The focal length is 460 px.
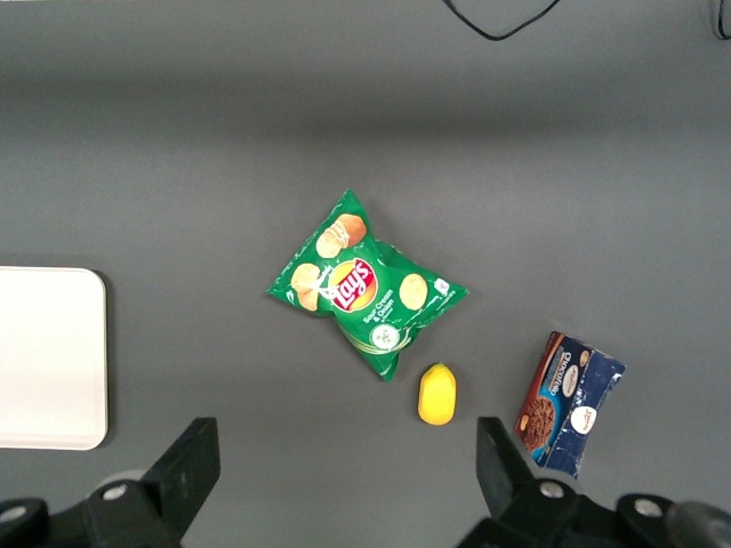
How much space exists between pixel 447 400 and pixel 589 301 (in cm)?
23.2

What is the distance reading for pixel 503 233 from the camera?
0.59m

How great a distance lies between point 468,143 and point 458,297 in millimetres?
200

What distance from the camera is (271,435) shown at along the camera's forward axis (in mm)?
611

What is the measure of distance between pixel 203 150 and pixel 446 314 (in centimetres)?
37.8

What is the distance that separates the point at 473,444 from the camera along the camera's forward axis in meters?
0.63

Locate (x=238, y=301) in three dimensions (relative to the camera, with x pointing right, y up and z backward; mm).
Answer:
(-176, -41, -594)

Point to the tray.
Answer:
[46,355]

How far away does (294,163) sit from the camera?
1.913ft

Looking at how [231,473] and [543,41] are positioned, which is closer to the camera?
[543,41]

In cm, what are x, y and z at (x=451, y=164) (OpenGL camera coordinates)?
(10.3, 13.7, -58.7)

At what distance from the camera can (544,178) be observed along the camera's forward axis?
0.59 m

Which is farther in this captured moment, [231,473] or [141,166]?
[231,473]

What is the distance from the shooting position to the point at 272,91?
1.889ft

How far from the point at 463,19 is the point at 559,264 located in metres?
0.34

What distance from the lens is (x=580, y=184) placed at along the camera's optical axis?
1.939 ft

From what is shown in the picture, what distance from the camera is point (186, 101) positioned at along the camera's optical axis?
57.5 cm
